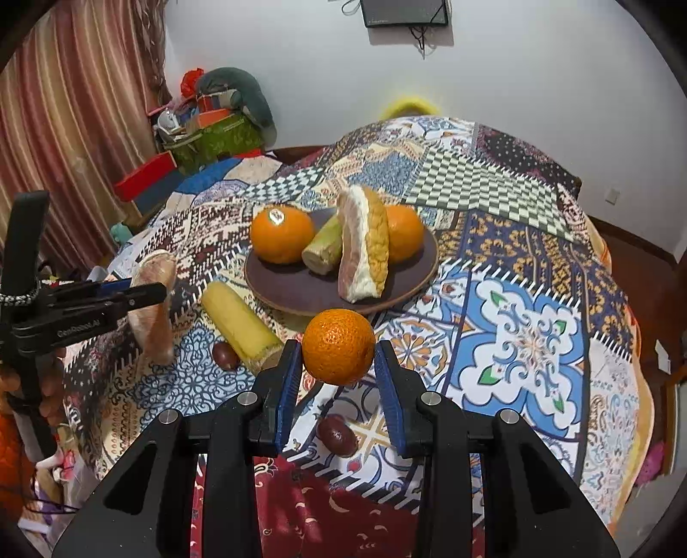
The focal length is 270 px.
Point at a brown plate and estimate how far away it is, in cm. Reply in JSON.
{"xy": [296, 291], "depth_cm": 24.1}
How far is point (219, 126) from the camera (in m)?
1.25
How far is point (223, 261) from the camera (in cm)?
28.8
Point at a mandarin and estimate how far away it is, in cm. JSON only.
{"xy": [339, 347], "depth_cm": 11.1}
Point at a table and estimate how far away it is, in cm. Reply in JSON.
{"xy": [537, 266], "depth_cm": 21.1}
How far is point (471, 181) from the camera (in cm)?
37.0
